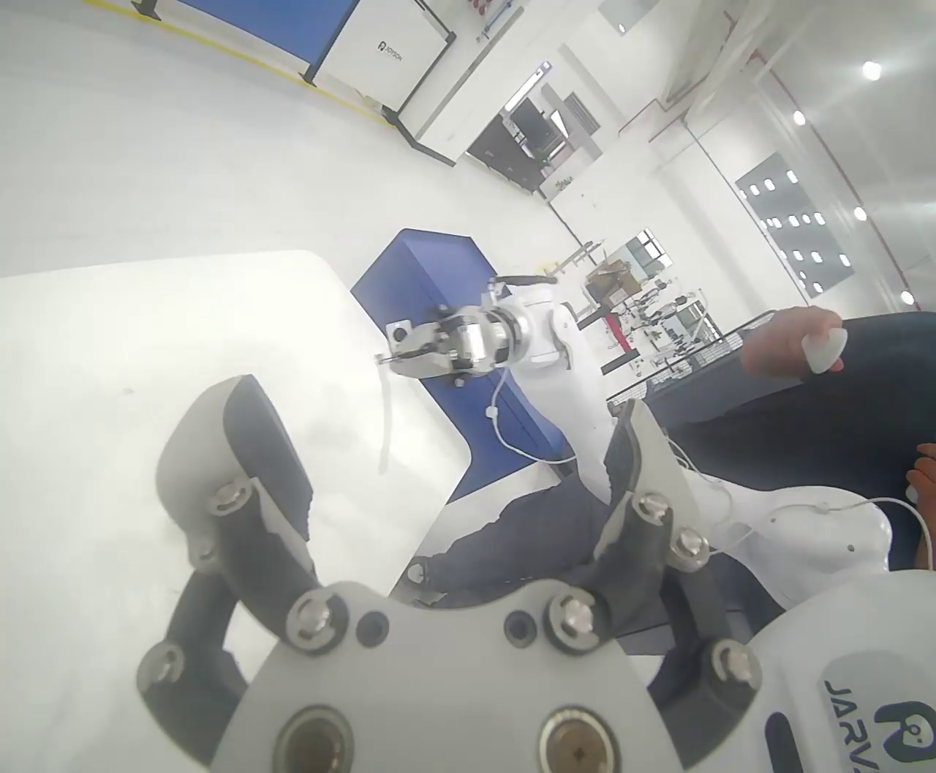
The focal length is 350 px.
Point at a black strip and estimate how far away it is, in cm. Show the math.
Position in the image: (391, 116)
Endpoints: (383, 112), (442, 163)
Apparent span = √((442 - 383)² + (163 - 112)²) = 78 px
True span ≈ 93.6 cm
Distance from the camera = focal length × true span / apparent span = 350 × 93.6 / 78 = 420.0 cm
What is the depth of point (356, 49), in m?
2.965
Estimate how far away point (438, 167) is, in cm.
444.2
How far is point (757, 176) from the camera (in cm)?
497.6
